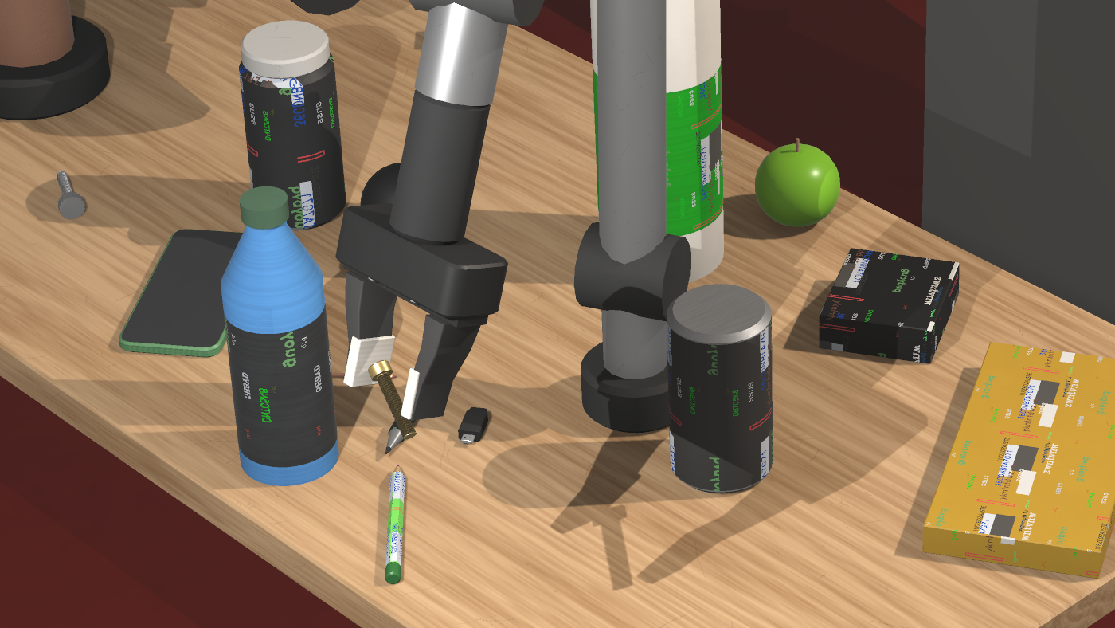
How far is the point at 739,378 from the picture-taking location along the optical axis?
2.156 m

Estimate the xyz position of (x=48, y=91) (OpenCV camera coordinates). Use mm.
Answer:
(-387, -170, 2631)

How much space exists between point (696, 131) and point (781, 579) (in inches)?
14.47

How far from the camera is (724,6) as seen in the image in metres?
4.641

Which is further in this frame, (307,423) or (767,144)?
(767,144)

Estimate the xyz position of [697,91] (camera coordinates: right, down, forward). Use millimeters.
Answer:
(95, -151, 2338)

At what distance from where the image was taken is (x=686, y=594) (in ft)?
6.961

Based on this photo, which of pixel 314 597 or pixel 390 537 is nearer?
pixel 390 537

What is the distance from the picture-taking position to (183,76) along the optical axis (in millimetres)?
2693

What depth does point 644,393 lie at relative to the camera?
2248mm

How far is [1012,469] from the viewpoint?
85.84 inches

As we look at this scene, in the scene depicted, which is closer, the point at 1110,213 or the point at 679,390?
the point at 679,390

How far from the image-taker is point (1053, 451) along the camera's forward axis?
219.5 cm

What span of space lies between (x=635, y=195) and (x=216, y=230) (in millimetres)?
432

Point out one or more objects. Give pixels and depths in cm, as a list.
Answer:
- bolt (68, 198): 251.0 cm
- jar (293, 119): 243.8 cm

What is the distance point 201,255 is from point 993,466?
61.1cm

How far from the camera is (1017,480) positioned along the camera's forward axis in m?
2.170

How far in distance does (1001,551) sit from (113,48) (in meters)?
0.942
